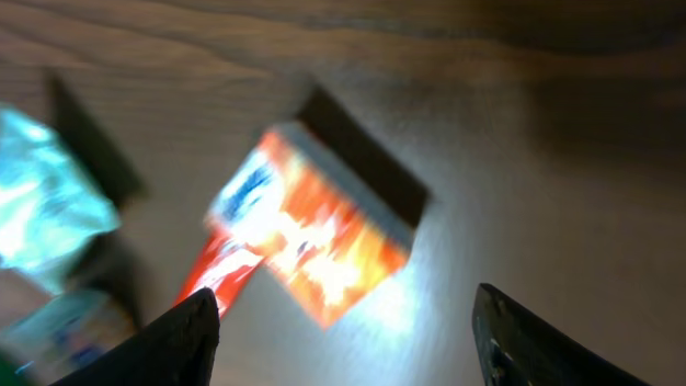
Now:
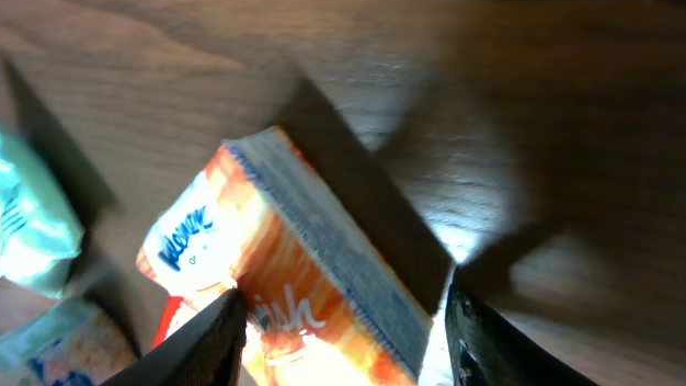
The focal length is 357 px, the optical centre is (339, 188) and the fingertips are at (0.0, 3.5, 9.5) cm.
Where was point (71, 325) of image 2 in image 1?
[84, 307]
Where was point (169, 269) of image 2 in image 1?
[227, 220]
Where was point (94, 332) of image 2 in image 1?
[105, 313]
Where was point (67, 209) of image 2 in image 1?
[103, 194]
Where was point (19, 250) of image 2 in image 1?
[52, 232]
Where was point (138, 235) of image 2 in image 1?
[165, 216]
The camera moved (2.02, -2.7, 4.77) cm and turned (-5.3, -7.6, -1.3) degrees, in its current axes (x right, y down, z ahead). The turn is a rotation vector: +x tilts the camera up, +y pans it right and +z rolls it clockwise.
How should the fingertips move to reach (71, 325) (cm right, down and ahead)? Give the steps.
Match in image 1: (84, 307)
Lens distortion: small
Without the rotation = (84, 307) rotated by (5.3, 7.6, 1.3) degrees = (153, 259)
Disparity in x = 153 - 71 = 82 px
Pixels from centre = 153 - 339 = -186 px
Depth = (focal length * move right - pixels from centre * move ahead) / disparity = (357 * 2.02 - (-186) * 4.77) / 82 = (721.14 - (-887.22)) / 82 = 1608.36 / 82 = 19.6 cm
Right of the camera ≈ -14.9 cm
Down from the camera ≈ 7.6 cm
Offset = (right, down, depth) - fingertips = (-14.9, 7.6, 19.6) - (0.0, 3.5, 9.5) = (-14.9, 4.1, 10.1) cm
Between the fingers? no
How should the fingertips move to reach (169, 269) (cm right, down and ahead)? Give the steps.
Match in image 1: (227, 220)
Lens distortion: small
Without the rotation = (227, 220) rotated by (5.3, 7.6, 1.3) degrees = (277, 184)
Disparity in x = 277 - 169 = 108 px
Pixels from centre = 277 - 339 = -62 px
Depth = (focal length * move right - pixels from centre * move ahead) / disparity = (357 * 2.02 - (-62) * 4.77) / 108 = (721.14 - (-295.74)) / 108 = 1016.88 / 108 = 9.4 cm
Right of the camera = (x - centre x) * depth / focal length = (169 - 339) * 9.4 / 357 = -4.5 cm
Down from the camera = (y - centre y) * depth / focal length = (269 - 188) * 9.4 / 357 = 2.1 cm
Offset = (right, down, depth) - fingertips = (-4.5, 2.1, 9.4) - (0.0, 3.5, 9.5) = (-4.5, -1.4, -0.1) cm
Between the fingers? maybe
